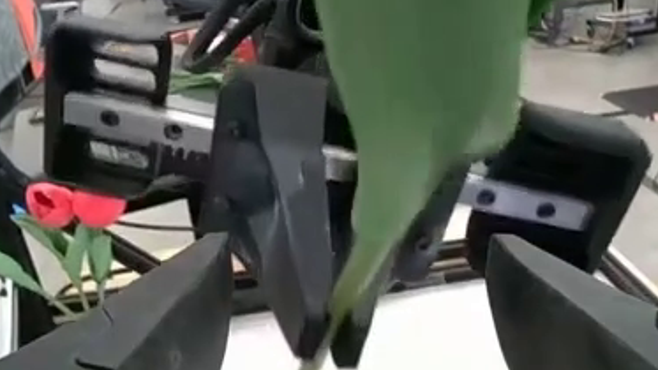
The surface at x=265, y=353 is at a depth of 0.682 metres.
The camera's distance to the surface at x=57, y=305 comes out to 0.734 metres.
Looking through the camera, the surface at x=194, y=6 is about 1.347 metres away.
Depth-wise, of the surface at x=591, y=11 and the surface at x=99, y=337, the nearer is the surface at x=99, y=337.
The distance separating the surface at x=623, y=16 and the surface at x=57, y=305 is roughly 5.585 metres.
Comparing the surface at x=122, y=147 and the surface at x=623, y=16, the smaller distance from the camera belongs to the surface at x=122, y=147.
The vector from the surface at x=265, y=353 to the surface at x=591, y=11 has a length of 5.763 metres.
